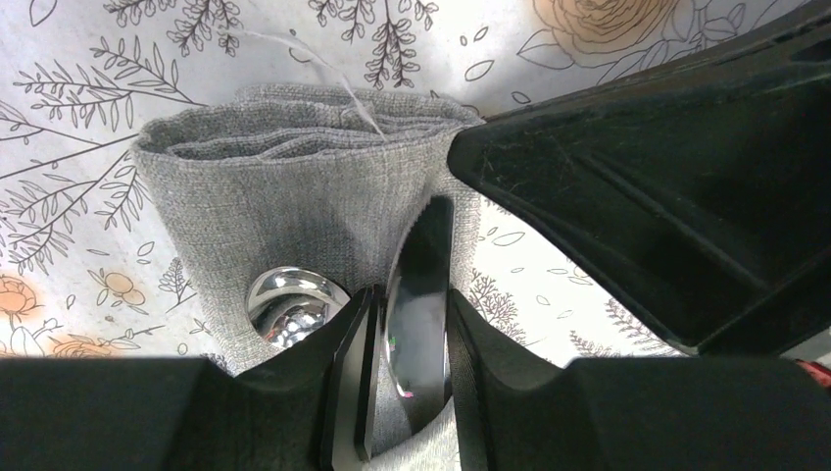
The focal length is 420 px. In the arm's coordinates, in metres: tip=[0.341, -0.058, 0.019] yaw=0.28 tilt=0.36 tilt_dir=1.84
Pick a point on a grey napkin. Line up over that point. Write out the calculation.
Grey napkin: at (284, 188)
Going straight down, the gripper lands at: (411, 293)
Offset right in the image ≈ -0.032 m
Offset up in the image ≈ 0.048 m
Image right, in the arm's axes = (cos(yaw), sin(yaw)) = (cos(0.28), sin(0.28)) = (0.961, 0.276)
Image up, in the arm's axes = (-sin(yaw), cos(yaw)) = (-0.276, 0.961)
Move = offset right × image right + offset up × image up = -0.032 × (0.961, 0.276) + 0.048 × (-0.276, 0.961) = (-0.044, 0.037) m
Target = tip + move = (0.341, -0.058) + (-0.044, 0.037) = (0.297, -0.021) m
Distance to move = √((-0.044)² + 0.037²) = 0.057 m
Lined up before the move (within 0.02 m)? 0.057 ≥ 0.02, so no
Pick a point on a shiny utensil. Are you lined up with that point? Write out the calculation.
Shiny utensil: at (295, 299)
Going straight down, the gripper lands at: (411, 293)
Offset right in the image ≈ -0.036 m
Offset up in the image ≈ 0.008 m
Image right, in the arm's axes = (cos(yaw), sin(yaw)) = (cos(0.28), sin(0.28)) = (0.961, 0.276)
Image up, in the arm's axes = (-sin(yaw), cos(yaw)) = (-0.276, 0.961)
Move = offset right × image right + offset up × image up = -0.036 × (0.961, 0.276) + 0.008 × (-0.276, 0.961) = (-0.037, -0.002) m
Target = tip + move = (0.341, -0.058) + (-0.037, -0.002) = (0.304, -0.060) m
Distance to move = √((-0.037)² + (-0.002)²) = 0.037 m
Lined up (within 0.02 m)? 0.037 ≥ 0.02, so no
